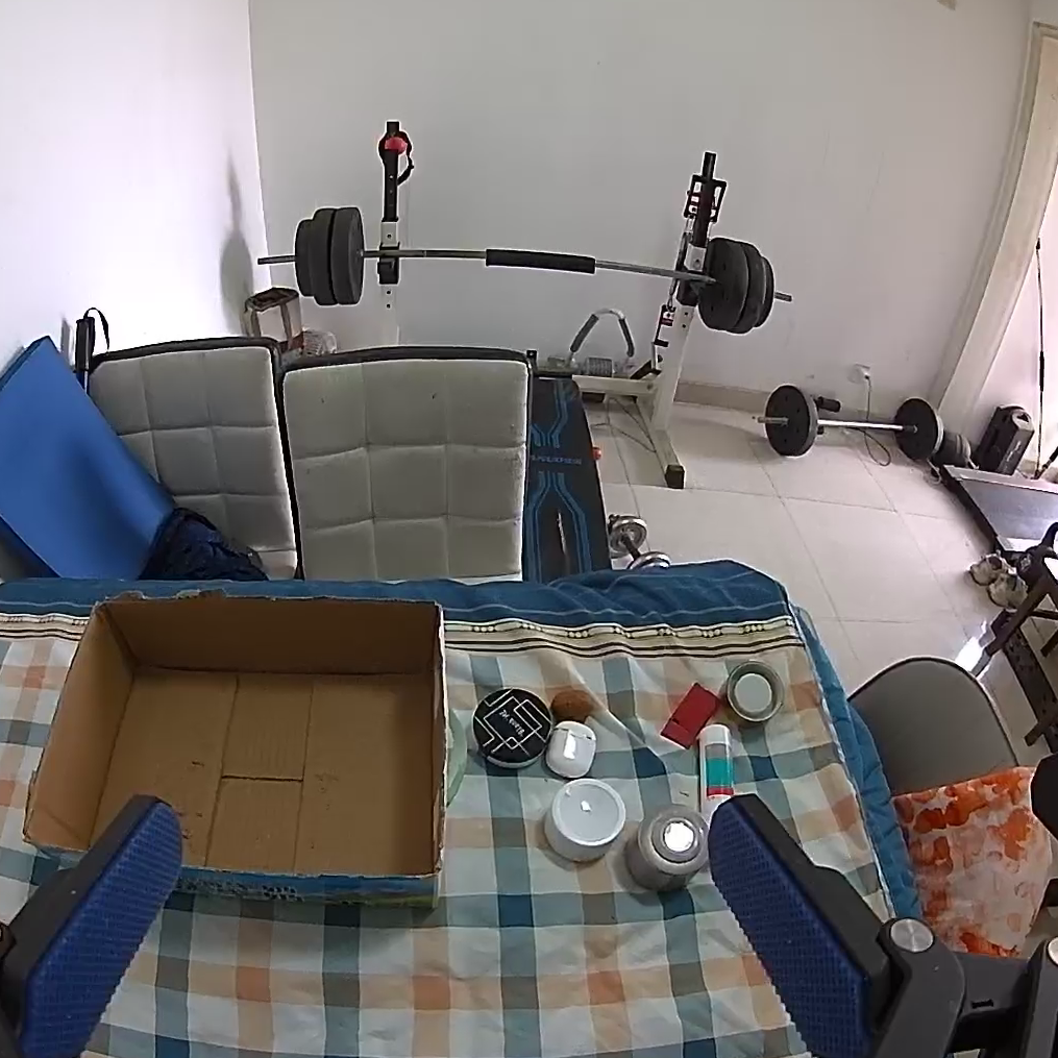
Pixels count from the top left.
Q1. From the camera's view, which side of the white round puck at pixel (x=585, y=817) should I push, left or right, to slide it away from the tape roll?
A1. right

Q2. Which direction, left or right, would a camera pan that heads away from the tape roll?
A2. left

